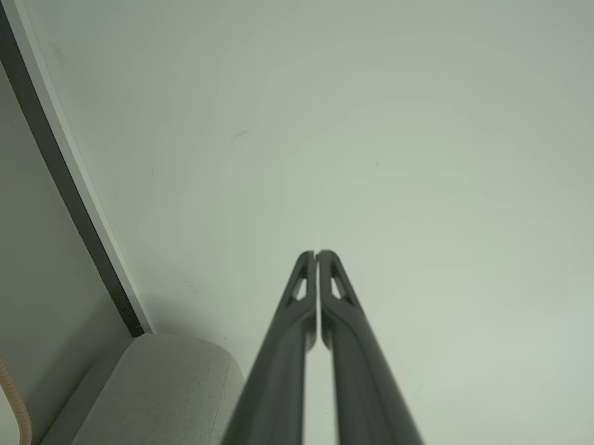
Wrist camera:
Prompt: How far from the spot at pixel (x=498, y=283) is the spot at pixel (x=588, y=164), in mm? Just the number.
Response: 303

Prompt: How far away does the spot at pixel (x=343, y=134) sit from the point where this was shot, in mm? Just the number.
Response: 523

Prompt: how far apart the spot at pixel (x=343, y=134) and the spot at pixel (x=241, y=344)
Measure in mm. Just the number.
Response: 636

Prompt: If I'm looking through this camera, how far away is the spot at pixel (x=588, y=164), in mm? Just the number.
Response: 512

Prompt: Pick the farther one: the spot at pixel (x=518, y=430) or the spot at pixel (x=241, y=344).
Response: spot at pixel (x=518, y=430)

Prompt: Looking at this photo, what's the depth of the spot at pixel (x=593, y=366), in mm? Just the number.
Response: 809

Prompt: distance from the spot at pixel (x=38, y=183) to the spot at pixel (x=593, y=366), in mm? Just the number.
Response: 1478

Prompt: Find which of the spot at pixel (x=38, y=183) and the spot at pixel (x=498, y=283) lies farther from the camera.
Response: spot at pixel (x=498, y=283)

